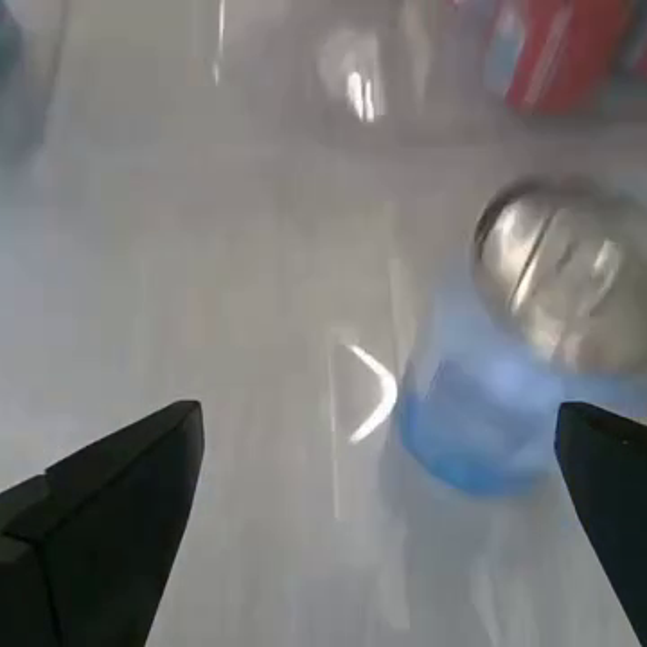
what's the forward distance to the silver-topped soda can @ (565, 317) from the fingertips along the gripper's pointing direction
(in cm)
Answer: 3.1 cm
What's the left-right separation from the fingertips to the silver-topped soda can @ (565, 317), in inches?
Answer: right: 1.7 in
